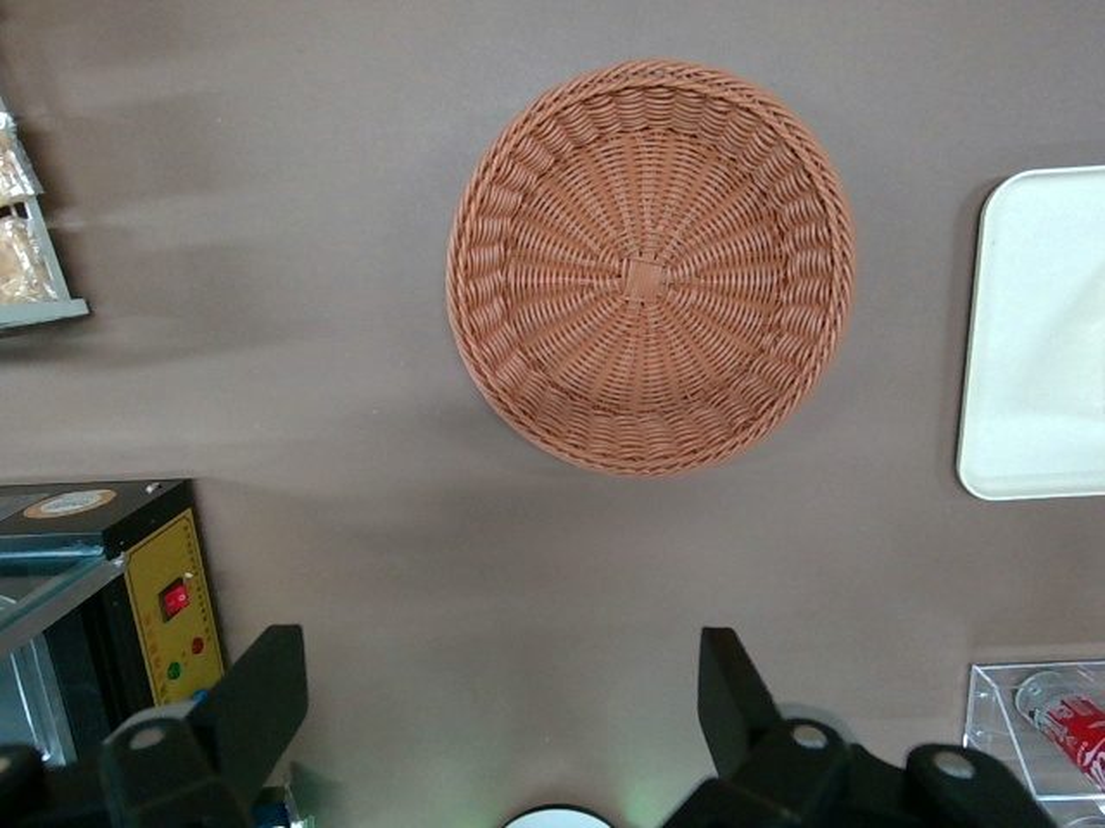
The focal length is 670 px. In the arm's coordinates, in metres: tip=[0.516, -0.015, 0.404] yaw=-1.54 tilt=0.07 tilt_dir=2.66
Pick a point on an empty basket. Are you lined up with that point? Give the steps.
Empty basket: pixel (650, 268)
Spot straight below the gripper: (554, 381)
Offset right in the image: about 0.075 m
Offset up in the image: about 0.089 m
Image right, in the arm's axes = (cos(yaw), sin(yaw)) = (cos(-1.54), sin(-1.54)) = (0.031, -1.000)
Image up, in the arm's axes = (-sin(yaw), cos(yaw)) = (1.000, 0.031)
Move = offset right * image right + offset up * image up = 0.075 * (0.031, -1.000) + 0.089 * (1.000, 0.031) = (0.091, -0.072) m
Target = tip + move = (0.516, -0.015) + (0.091, -0.072) = (0.607, -0.087) m
Length of the move = sqrt(0.091^2 + (-0.072)^2) = 0.116 m
Lined up (within 0.02 m)? 0.116 >= 0.02, so no
